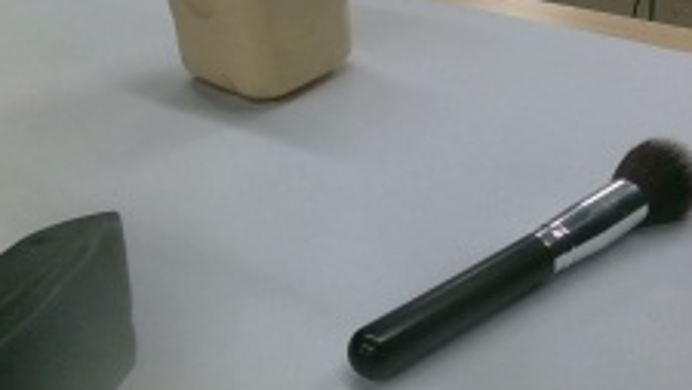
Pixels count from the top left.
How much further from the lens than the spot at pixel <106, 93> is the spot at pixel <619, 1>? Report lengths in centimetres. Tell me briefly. Looks like 104.3 cm.
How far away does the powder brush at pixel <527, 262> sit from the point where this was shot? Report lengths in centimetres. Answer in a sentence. It's roughly 22.8 cm from the lens.
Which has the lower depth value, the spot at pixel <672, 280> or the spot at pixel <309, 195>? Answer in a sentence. The spot at pixel <672, 280> is nearer the lens.
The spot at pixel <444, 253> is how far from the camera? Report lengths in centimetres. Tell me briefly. Roughly 25.6 cm.
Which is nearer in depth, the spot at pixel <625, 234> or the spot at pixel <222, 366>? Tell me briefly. The spot at pixel <222, 366>, I think.
